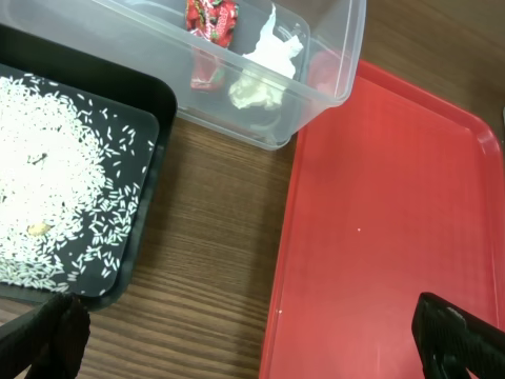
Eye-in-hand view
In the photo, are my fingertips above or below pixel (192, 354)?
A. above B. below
A
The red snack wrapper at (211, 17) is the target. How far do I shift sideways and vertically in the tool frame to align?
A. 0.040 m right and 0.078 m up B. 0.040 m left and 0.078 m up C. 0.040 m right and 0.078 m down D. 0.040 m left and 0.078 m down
B
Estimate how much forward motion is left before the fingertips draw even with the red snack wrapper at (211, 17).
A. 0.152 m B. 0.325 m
B
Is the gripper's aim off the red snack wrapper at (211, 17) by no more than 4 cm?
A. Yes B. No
B
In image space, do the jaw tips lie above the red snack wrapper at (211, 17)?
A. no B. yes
A
